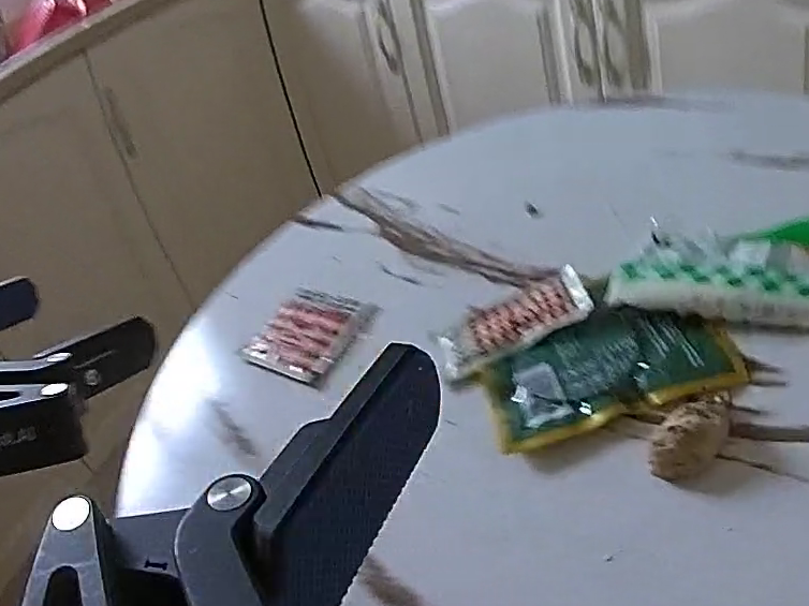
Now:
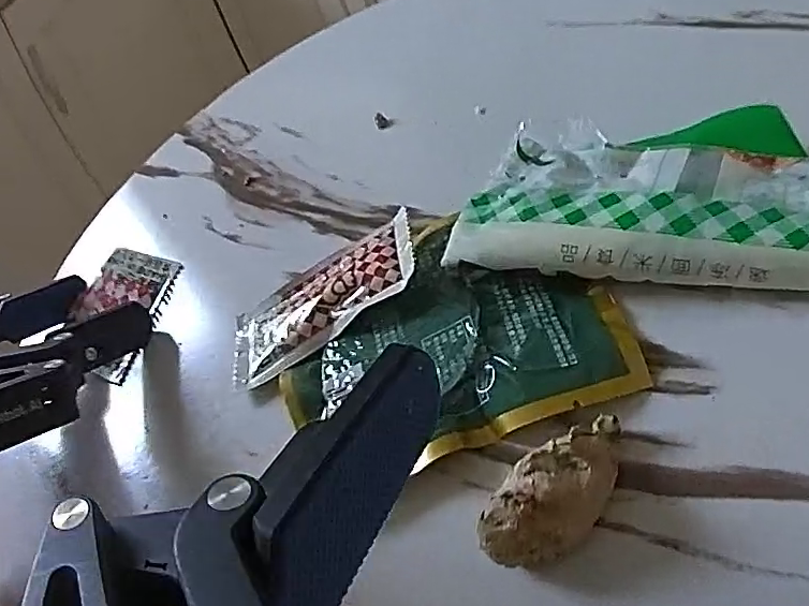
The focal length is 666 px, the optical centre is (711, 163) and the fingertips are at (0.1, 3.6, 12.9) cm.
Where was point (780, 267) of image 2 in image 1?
out of view
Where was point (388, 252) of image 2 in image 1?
[563, 294]
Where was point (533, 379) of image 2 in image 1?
[674, 373]
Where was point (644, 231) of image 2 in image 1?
[746, 288]
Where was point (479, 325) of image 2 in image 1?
[636, 341]
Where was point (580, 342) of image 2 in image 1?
[703, 354]
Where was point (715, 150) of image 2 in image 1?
[786, 244]
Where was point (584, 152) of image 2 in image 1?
[699, 241]
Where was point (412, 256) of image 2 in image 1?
[587, 297]
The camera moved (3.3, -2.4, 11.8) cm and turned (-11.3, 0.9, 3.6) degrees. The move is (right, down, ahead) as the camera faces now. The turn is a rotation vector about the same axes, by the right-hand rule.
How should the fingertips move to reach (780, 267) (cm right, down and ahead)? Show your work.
Match in image 1: out of view, so can't triangulate
Estimated depth: about 18.7 cm
Right of the camera = (x - centre x) * depth / focal length = (780 - 711) * 18.7 / 666 = 1.9 cm
Down from the camera = (y - centre y) * depth / focal length = (267 - 163) * 18.7 / 666 = 2.9 cm
From the fingertips = (right, down, depth) - fingertips = (1.9, 2.9, 18.7) - (0.1, 3.6, 12.9) = (1.8, -0.7, 5.8) cm
If I closed now, would that point be between the fingertips? no
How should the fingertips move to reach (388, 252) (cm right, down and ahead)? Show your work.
Match in image 1: (563, 294)
Lens distortion: too large to triangulate
Estimated depth: about 19.9 cm
Right of the camera: about -10.6 cm
Down from the camera: about 2.9 cm
From the fingertips = (right, down, depth) - fingertips = (-10.6, 2.9, 19.9) - (0.1, 3.6, 12.9) = (-10.7, -0.7, 7.0) cm
If I closed now, would that point be between the fingertips? no
